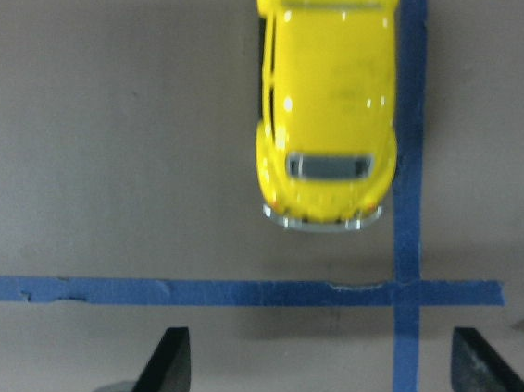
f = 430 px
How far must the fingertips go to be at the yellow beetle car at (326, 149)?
Close to 73 millimetres.
